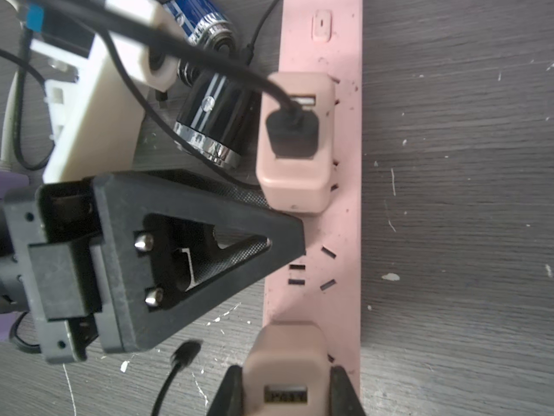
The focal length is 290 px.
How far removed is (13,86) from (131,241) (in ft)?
1.238

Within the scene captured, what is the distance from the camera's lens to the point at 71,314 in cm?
11.3

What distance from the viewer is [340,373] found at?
8.3 centimetres

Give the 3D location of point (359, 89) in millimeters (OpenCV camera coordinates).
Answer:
(42, -55, 143)

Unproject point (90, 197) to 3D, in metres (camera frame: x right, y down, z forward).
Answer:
(-0.076, -0.004, 0.125)

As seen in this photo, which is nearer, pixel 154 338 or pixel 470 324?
pixel 154 338

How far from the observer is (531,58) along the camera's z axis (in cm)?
15.8

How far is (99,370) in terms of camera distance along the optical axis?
268 millimetres

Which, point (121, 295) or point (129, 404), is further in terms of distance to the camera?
point (129, 404)

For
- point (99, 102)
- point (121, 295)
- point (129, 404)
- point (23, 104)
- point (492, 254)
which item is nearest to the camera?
point (121, 295)

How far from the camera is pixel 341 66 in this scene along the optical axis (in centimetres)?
14.7

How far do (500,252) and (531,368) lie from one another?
0.192ft

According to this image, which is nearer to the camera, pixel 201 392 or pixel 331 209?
pixel 331 209

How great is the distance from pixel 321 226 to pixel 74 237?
0.099 meters

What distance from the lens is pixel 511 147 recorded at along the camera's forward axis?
15.7 centimetres

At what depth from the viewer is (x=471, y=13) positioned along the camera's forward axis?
6.81 inches

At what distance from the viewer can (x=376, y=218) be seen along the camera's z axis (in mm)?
184

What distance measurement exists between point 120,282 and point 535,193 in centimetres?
20.8

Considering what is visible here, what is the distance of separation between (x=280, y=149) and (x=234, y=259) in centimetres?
5.4

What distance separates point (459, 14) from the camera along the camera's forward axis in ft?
0.576

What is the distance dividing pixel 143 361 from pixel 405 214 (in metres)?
0.236

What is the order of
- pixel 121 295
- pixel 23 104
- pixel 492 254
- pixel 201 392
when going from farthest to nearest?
pixel 23 104, pixel 201 392, pixel 492 254, pixel 121 295

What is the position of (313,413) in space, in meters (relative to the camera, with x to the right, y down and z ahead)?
(0.010, 0.052, 0.076)
